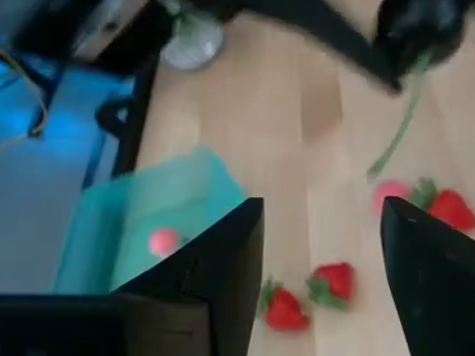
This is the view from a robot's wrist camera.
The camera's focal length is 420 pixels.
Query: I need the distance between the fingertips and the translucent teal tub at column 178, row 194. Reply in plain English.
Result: roughly 37.9 cm
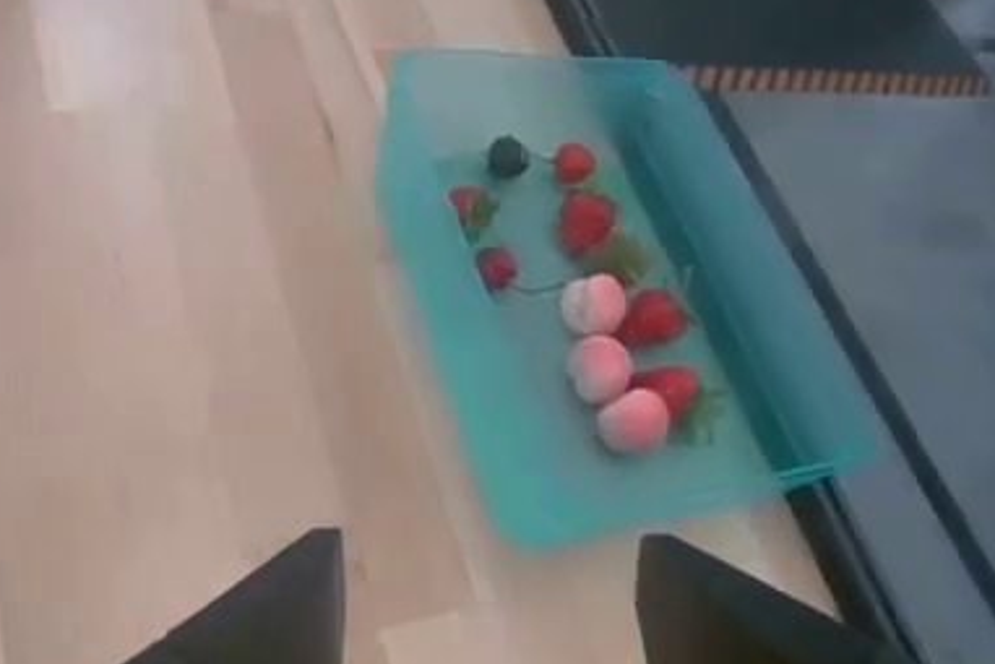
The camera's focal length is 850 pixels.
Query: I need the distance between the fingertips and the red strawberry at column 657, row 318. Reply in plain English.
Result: roughly 37.1 cm
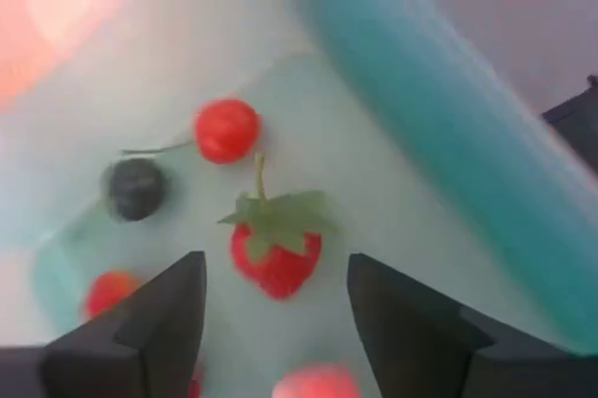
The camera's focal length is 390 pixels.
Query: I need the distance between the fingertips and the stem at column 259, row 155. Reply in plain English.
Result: roughly 6.9 cm
